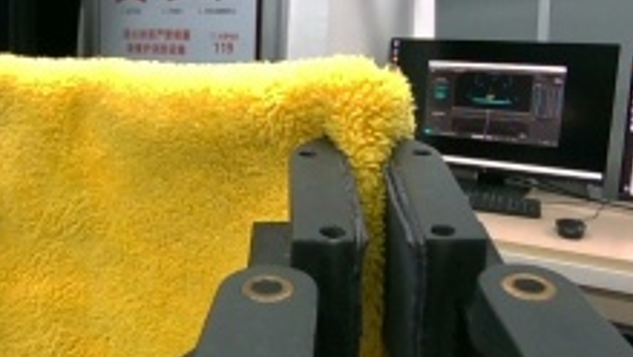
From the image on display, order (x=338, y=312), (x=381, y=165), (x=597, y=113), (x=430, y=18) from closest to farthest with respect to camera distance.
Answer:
1. (x=338, y=312)
2. (x=381, y=165)
3. (x=597, y=113)
4. (x=430, y=18)

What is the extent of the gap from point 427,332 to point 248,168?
0.068m

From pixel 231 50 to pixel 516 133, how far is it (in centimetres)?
78.8

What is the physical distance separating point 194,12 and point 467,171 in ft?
2.866

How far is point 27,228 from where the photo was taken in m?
0.166

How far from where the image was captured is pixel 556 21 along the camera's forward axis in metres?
1.810

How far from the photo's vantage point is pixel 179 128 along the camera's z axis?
15.2 centimetres

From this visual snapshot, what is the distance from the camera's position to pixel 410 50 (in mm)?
1787

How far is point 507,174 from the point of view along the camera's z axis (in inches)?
67.68

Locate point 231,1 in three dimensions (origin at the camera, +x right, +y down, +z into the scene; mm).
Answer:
(-208, -435, 1510)

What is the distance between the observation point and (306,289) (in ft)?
0.234

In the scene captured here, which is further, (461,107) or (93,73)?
(461,107)

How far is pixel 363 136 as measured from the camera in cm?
11.3

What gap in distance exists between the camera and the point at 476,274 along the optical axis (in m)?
0.081

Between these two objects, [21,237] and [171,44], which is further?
[171,44]

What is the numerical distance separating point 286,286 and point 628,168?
1645 mm

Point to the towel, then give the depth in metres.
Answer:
[156, 223], 0.161 metres

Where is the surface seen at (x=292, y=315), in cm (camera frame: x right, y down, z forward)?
(-0.3, 1.4, 6.7)
